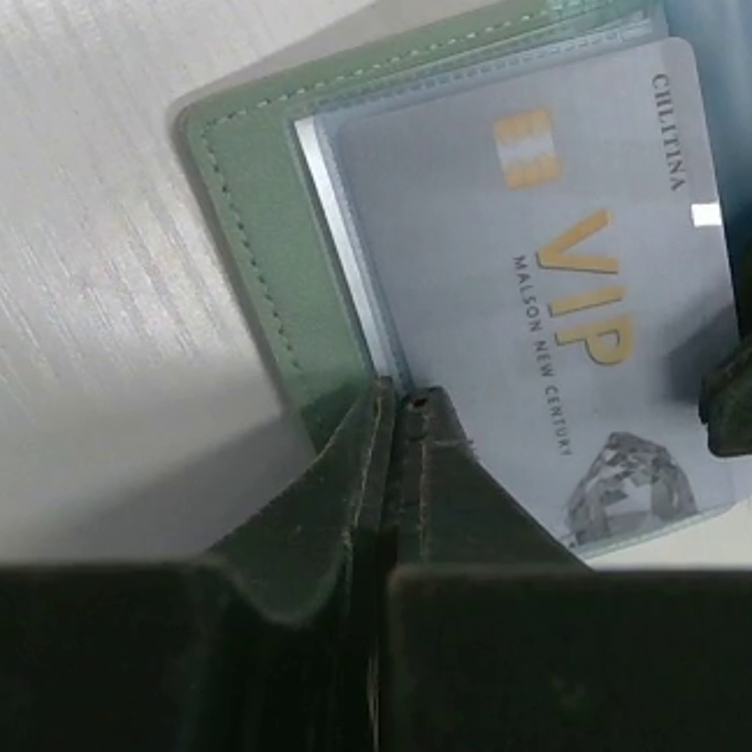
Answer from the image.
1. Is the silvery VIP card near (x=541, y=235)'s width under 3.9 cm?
No
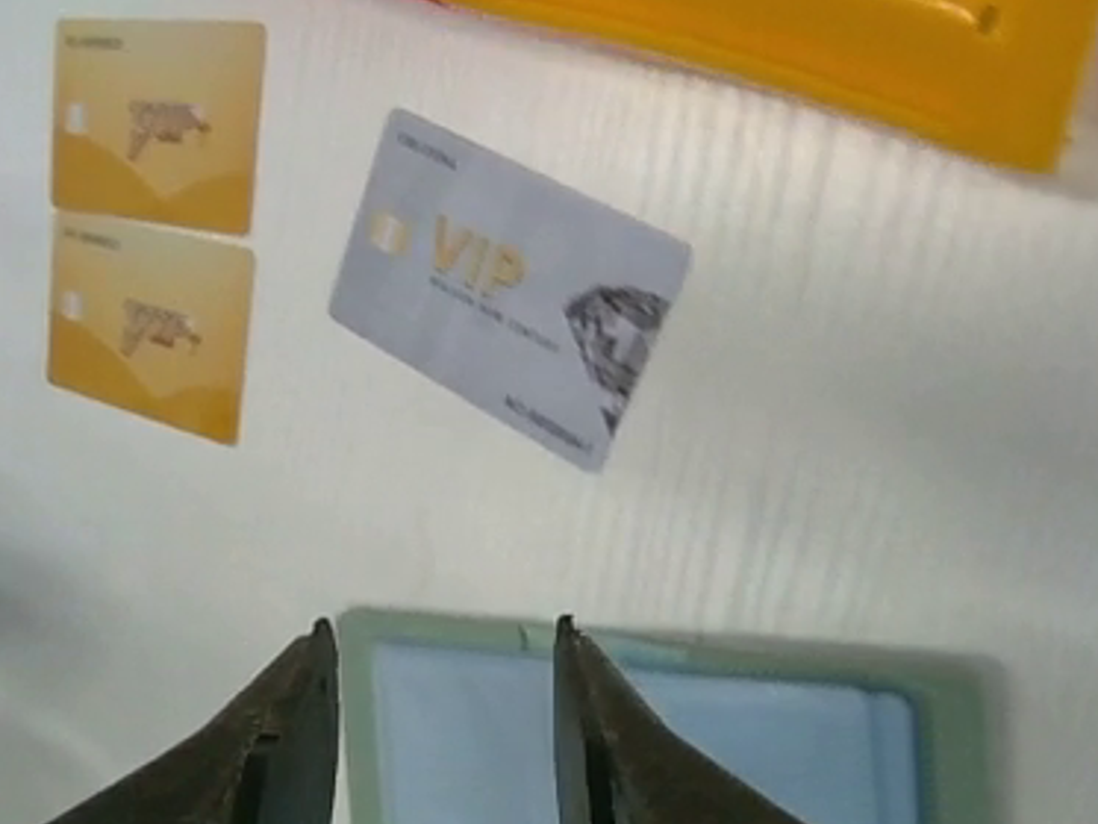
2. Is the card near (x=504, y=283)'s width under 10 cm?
Yes
